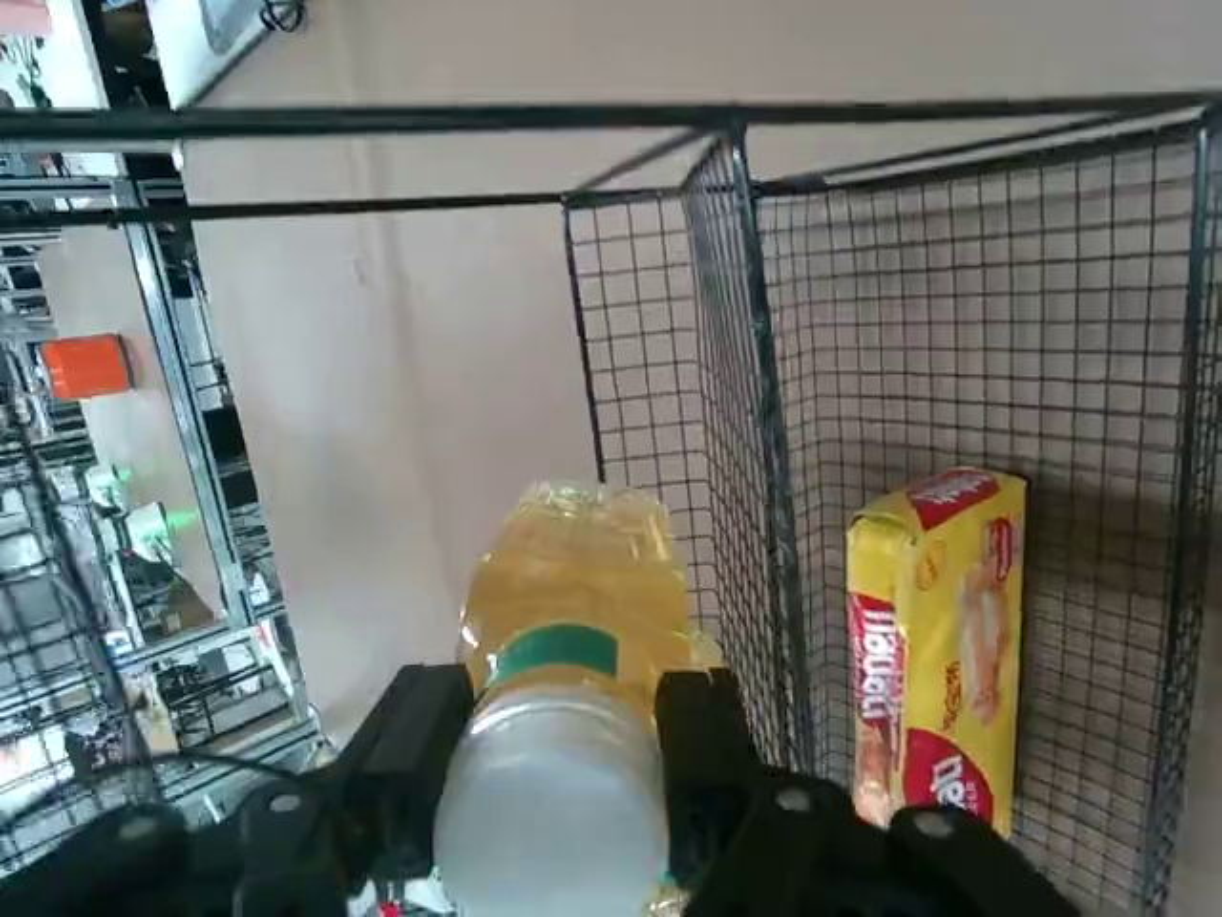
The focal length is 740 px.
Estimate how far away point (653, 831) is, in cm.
11.0
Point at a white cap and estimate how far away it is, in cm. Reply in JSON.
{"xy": [548, 830], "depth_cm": 11.0}
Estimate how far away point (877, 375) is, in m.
0.387
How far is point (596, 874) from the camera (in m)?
0.111
